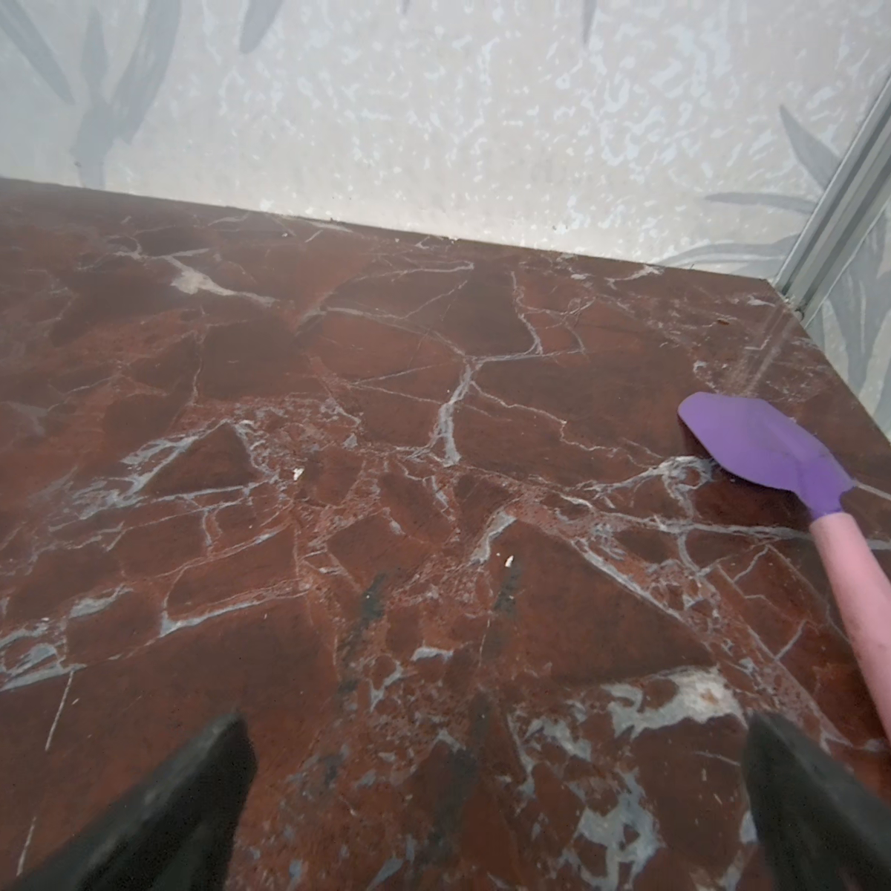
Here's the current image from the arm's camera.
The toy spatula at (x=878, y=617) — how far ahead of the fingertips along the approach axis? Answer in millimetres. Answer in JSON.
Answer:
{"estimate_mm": 81}
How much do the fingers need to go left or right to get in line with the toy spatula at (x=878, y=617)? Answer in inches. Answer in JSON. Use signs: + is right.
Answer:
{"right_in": 5.9}
